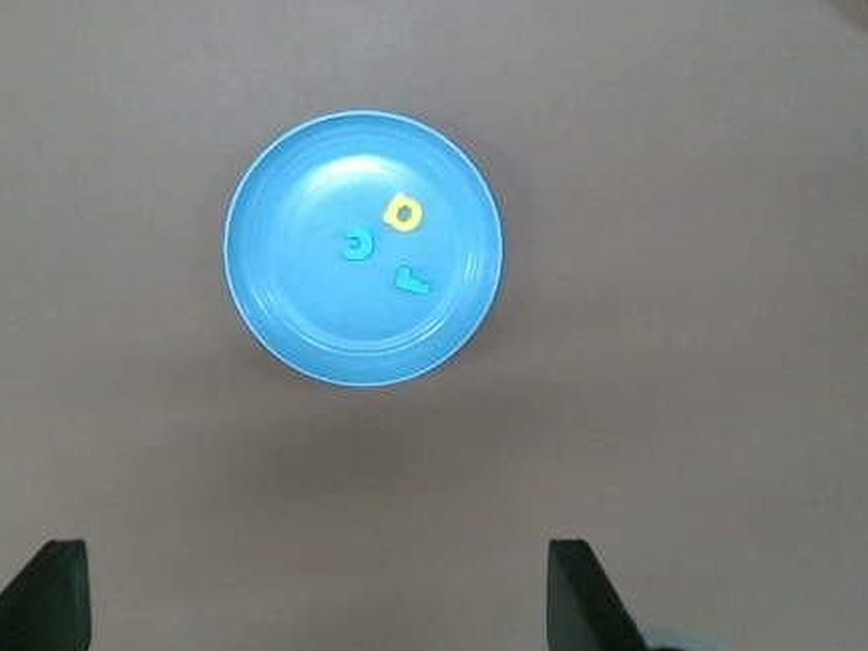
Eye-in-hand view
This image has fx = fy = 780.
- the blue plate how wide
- roughly 19.6 cm
